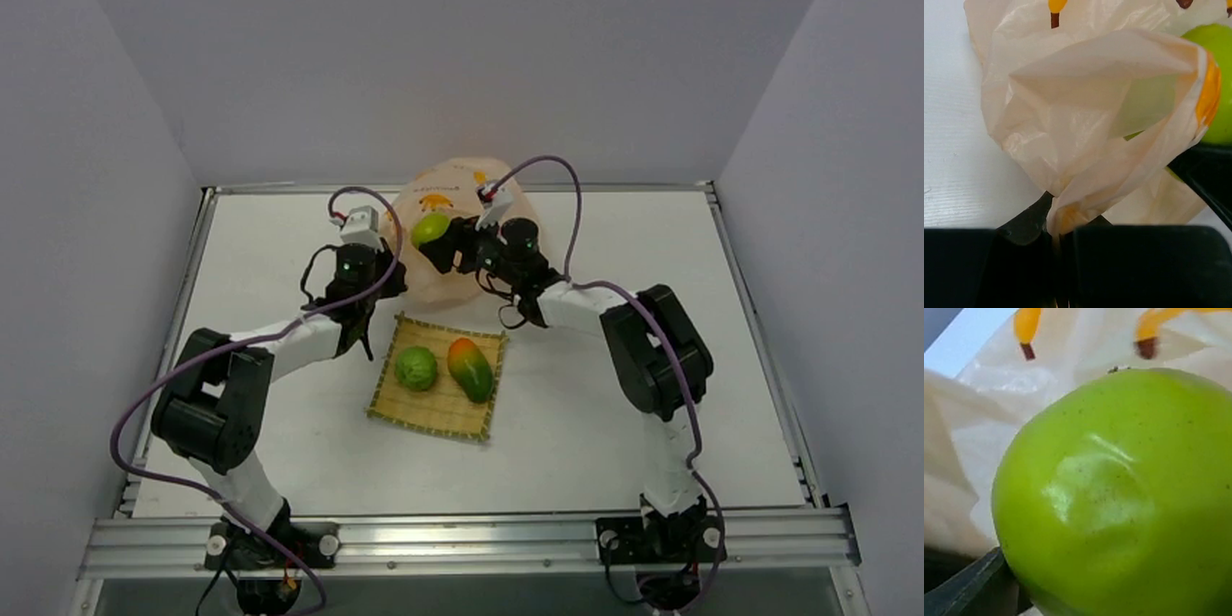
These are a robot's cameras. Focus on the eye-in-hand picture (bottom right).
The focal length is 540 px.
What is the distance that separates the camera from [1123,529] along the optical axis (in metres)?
0.100

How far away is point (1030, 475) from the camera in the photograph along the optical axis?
4.30 inches

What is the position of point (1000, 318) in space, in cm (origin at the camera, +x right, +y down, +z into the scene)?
(-7.6, -14.3, 55.1)

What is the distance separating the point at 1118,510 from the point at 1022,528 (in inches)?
0.86

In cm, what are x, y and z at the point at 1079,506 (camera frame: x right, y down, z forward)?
(0.0, 0.9, 10.3)

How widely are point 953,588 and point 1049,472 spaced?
0.033 m

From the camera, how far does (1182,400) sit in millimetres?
107

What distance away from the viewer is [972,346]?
0.550 meters

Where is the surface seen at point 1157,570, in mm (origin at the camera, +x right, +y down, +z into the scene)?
(15, 21, 101)

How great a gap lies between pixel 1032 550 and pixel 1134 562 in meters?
0.022

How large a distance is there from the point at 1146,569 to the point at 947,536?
0.092 m

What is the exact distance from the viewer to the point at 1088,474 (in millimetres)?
103

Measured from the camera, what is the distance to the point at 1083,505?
10.2 cm

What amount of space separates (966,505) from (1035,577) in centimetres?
6.7

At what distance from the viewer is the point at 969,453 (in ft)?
0.578

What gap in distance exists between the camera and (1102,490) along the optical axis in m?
0.101

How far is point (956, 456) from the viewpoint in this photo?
0.174 meters
